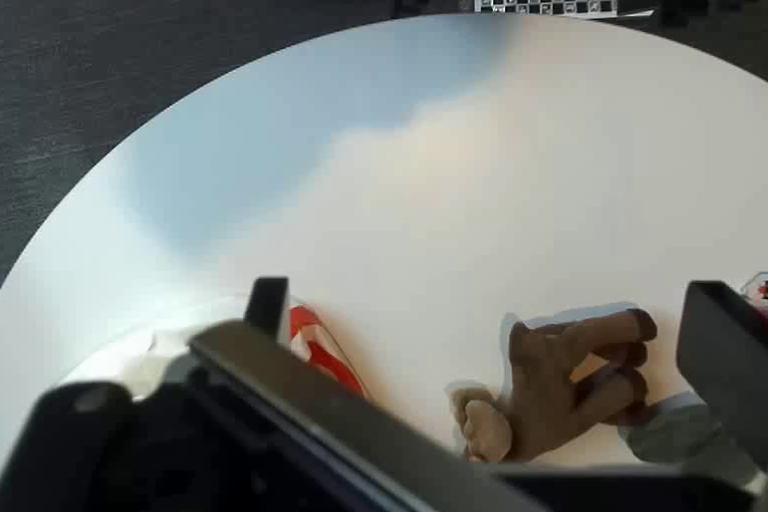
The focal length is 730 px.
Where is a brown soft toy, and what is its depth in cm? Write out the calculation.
Position in the image: (517, 426)
Opposite edges: (451, 400), (642, 377)
Apparent span = sqrt((642 - 451)^2 + (400 - 377)^2) = 192 px
True span ≈ 15.7 cm
Depth = focal length * true span / apparent span = 730 * 15.7 / 192 = 59.7 cm
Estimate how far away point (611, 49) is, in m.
0.59
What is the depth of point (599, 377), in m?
0.58
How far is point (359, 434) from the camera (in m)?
0.09
